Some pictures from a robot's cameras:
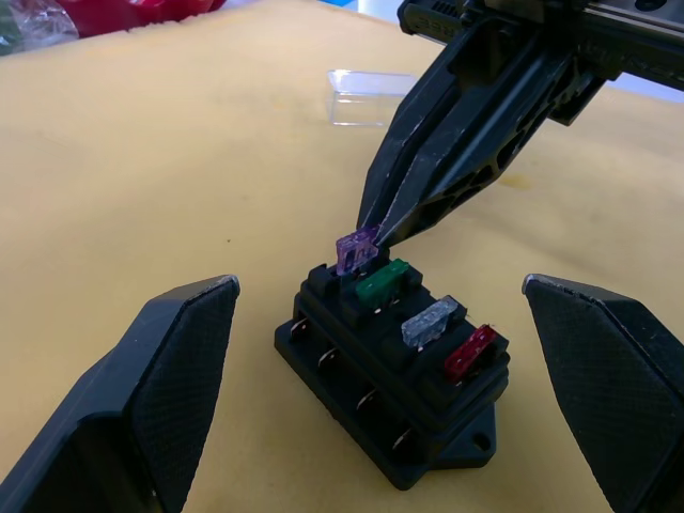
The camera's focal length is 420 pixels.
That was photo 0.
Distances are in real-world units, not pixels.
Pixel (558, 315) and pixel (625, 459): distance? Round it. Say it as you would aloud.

three centimetres

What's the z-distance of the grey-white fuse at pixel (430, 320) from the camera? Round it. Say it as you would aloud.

eleven centimetres

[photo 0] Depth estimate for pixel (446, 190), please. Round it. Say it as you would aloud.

twelve centimetres

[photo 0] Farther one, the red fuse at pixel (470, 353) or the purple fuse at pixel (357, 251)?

the purple fuse

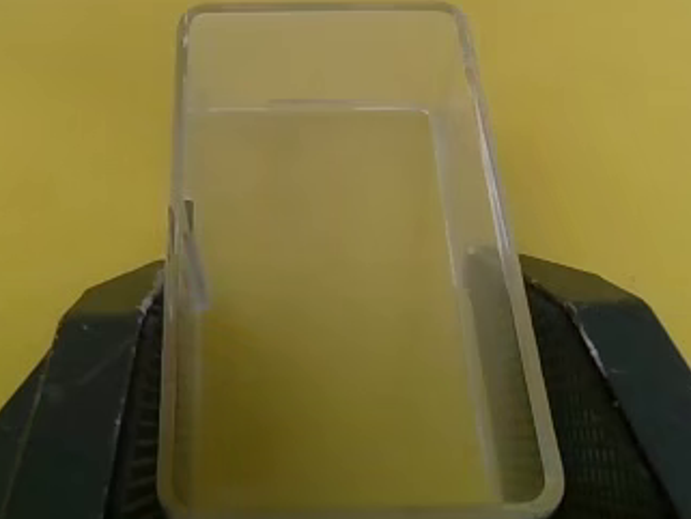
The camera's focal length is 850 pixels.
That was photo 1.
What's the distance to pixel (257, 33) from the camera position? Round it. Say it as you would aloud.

eleven centimetres

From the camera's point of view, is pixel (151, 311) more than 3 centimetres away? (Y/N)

Y

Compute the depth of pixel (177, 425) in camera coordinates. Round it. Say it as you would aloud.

eight centimetres

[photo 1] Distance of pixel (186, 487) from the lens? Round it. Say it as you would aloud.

eight centimetres

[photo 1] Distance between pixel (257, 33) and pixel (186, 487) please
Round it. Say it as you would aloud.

six centimetres

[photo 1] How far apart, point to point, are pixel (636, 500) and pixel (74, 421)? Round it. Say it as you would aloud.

four centimetres

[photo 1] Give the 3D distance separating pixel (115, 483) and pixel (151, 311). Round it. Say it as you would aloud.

two centimetres

